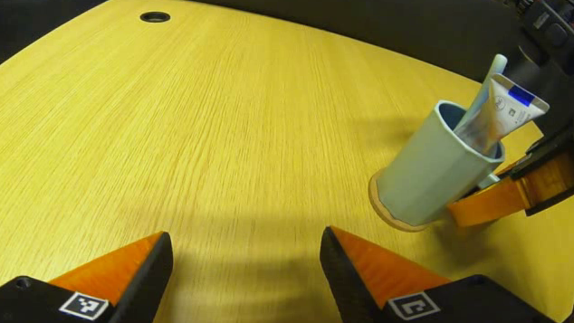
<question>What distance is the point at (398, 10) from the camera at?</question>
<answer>20.5 inches</answer>
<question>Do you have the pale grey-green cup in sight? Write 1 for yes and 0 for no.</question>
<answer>1</answer>
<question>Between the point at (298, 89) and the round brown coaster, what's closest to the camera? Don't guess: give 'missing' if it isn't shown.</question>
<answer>the round brown coaster</answer>
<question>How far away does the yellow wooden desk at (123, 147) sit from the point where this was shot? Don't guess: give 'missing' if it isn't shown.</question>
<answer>8.5 inches</answer>
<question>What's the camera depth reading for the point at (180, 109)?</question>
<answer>10.5 inches</answer>
